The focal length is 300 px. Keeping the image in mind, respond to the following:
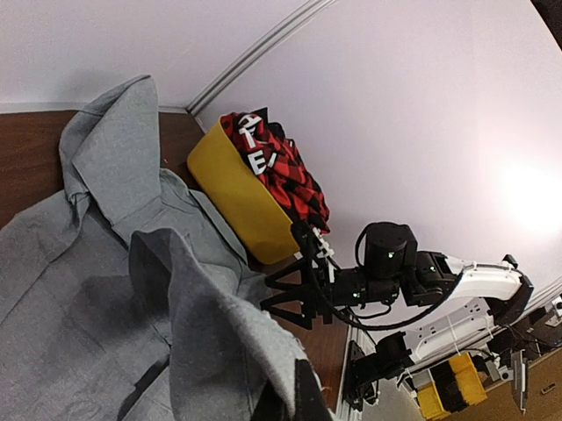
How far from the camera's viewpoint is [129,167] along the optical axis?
0.344 meters

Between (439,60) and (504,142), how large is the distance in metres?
0.261

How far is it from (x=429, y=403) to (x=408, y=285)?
30.11 inches

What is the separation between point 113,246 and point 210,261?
16.1cm

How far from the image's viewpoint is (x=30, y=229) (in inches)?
8.34

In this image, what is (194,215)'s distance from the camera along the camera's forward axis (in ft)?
1.555

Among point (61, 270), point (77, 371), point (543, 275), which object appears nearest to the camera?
point (77, 371)

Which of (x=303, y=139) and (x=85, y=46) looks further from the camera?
(x=303, y=139)

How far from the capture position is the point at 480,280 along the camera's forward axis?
41.4cm

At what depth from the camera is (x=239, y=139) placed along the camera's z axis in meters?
0.480

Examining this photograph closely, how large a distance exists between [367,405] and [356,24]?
92.2 cm

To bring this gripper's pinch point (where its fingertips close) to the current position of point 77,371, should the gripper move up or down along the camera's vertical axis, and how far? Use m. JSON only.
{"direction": "down", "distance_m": 0.084}

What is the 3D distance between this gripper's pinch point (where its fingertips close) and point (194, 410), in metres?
0.053

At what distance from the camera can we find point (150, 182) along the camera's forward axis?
39.2 centimetres

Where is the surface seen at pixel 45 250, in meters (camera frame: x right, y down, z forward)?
(-0.242, 0.031, 0.224)

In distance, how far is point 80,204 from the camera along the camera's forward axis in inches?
10.93

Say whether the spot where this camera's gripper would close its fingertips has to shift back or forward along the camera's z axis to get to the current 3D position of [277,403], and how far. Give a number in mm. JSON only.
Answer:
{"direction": "back", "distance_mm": 27}

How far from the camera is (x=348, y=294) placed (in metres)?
0.411

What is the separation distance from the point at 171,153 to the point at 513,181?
0.811m

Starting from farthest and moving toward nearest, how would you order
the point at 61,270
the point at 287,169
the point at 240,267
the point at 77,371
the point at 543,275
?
1. the point at 543,275
2. the point at 287,169
3. the point at 240,267
4. the point at 61,270
5. the point at 77,371

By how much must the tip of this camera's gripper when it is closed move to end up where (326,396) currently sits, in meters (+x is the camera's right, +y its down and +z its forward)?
(0.070, 0.284, 0.397)

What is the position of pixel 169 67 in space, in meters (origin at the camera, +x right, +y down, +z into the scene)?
(-0.241, -0.307, 0.508)

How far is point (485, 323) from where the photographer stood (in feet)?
1.577

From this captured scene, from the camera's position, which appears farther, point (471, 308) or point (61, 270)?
point (471, 308)

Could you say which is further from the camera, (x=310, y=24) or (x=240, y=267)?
(x=310, y=24)

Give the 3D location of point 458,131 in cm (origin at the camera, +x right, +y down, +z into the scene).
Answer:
(41.6, -21.6, 62.1)

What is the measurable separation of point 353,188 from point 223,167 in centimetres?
35.4
